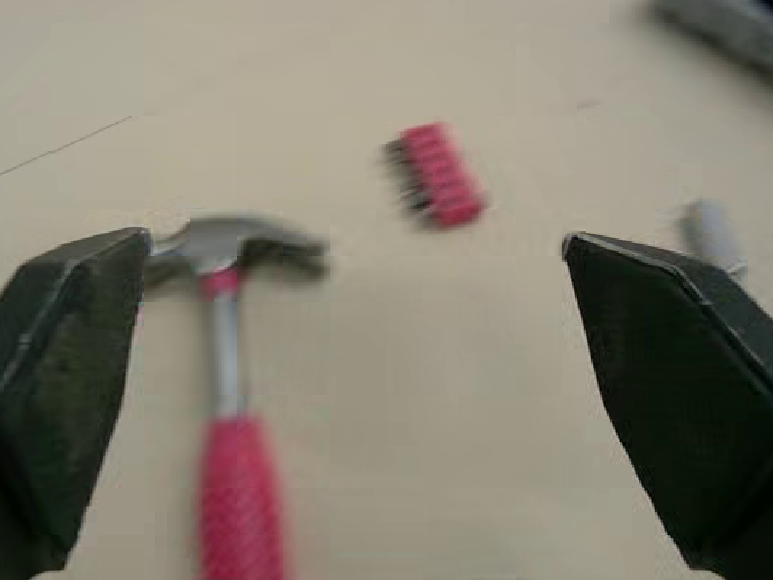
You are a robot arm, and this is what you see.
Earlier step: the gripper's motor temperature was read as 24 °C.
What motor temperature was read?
24 °C

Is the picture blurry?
Yes, the objects on the surface look blurry.

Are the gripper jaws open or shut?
Open

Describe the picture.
A pink-handled claw hammer, a pink strip of bits and a small grey cylinder lie on a pale surface, with dark gripper jaws at both sides.

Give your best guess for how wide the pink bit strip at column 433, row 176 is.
About 28mm.

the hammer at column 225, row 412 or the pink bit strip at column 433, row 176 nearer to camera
That's the hammer.

